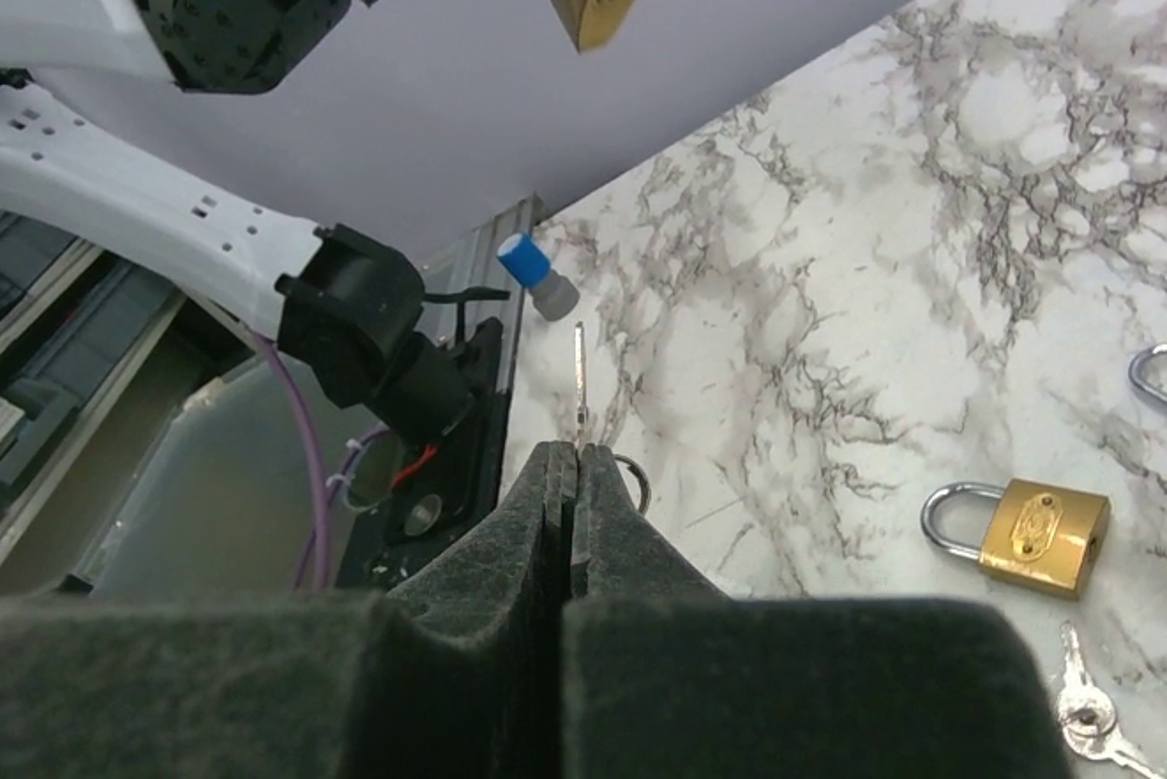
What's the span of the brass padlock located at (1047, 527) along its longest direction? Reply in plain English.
Based on the photo, the length of the brass padlock located at (1047, 527) is estimated at 60 millimetres.
